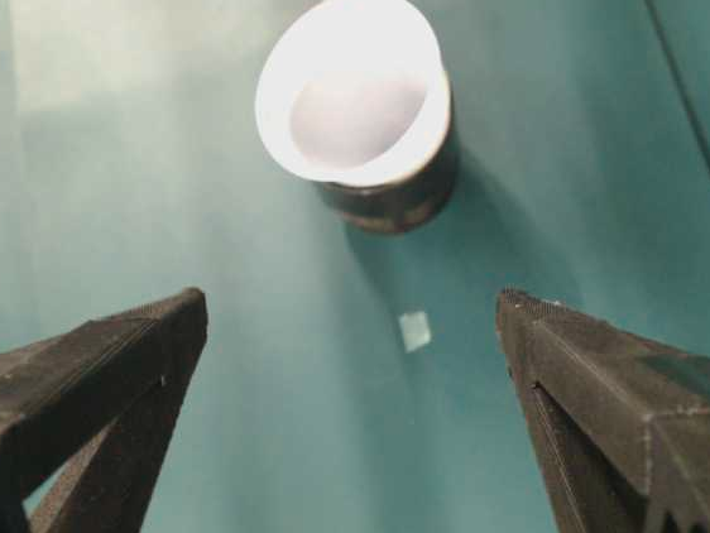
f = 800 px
- How far is point column 158, row 528 from me, looking through this camera? (Unit: mm)
= 364
- How far is point column 548, row 353 from me, looking through this camera? (Unit: mm)
= 94
- How far is point column 545, row 83 from me, looking through this camera? (Unit: mm)
= 395
- How far is point column 28, row 210 from me, looking through this camera? (Unit: mm)
= 435
